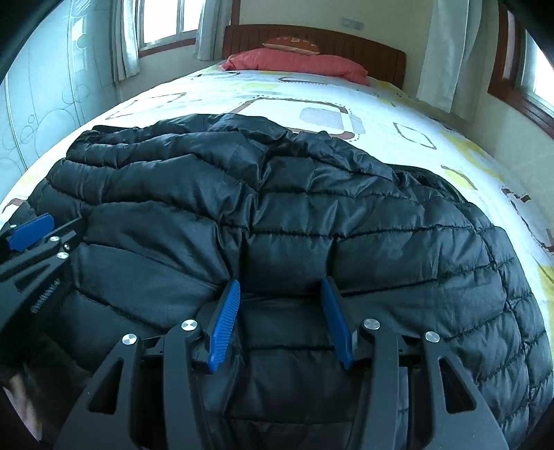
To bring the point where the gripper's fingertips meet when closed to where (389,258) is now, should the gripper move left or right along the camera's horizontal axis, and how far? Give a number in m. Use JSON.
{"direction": "right", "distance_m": 0.076}

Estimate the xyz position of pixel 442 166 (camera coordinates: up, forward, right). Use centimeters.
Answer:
(13.0, 31.3, 31.9)

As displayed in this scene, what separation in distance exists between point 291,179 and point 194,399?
0.497 feet

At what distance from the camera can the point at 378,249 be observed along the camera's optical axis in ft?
0.451

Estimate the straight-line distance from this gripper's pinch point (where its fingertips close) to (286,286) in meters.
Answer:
0.008

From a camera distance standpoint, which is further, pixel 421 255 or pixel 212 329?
pixel 421 255

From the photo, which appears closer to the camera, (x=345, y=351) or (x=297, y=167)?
(x=345, y=351)

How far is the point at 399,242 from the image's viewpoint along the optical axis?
5.51 inches

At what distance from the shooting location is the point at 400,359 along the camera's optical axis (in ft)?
0.202

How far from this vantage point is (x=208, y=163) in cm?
15.8

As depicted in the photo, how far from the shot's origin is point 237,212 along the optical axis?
0.471 ft

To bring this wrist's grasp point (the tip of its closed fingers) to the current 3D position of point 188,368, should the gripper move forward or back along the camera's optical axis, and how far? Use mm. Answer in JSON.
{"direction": "back", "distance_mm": 74}

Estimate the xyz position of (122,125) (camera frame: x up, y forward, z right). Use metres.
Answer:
(0.264, 0.372, -0.386)

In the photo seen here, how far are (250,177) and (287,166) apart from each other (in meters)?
0.032

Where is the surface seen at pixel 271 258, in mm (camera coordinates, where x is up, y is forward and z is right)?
(-16, 135, -5)

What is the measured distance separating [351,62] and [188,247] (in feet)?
4.653

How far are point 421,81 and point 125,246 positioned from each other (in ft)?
3.342

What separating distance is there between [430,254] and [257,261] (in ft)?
0.425

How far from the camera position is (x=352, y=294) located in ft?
0.445

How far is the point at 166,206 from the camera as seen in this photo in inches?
5.45

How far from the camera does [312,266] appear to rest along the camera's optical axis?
13.5 cm

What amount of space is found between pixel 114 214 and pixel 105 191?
0.120 feet

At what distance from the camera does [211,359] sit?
66mm

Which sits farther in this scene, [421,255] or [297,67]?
[297,67]

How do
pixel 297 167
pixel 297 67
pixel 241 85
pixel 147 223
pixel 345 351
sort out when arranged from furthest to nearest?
pixel 297 67 > pixel 241 85 > pixel 297 167 > pixel 147 223 > pixel 345 351

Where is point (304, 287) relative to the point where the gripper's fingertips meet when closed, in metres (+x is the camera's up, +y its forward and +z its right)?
(0.001, 0.006, 0.015)

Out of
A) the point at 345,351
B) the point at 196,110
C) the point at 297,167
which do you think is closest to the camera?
the point at 345,351
